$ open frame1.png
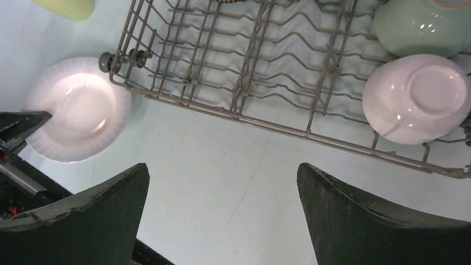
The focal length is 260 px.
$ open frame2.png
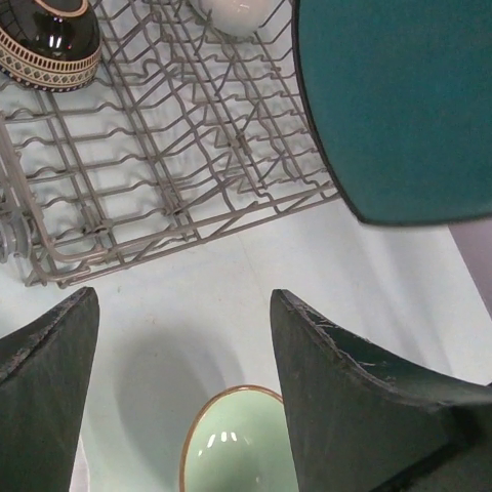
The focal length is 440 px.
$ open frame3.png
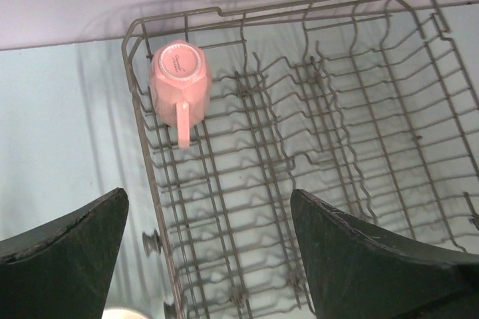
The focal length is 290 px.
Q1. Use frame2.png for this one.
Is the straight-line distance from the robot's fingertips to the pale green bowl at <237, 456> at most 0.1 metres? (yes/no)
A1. No.

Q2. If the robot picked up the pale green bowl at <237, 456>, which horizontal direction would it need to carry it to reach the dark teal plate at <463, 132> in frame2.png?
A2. Right.

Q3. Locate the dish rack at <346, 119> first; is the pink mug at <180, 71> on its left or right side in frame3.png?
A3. Left.

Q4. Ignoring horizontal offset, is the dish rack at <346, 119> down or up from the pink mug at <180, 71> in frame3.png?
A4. Down.

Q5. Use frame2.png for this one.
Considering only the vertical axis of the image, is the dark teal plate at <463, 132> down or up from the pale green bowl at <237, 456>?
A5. Up.

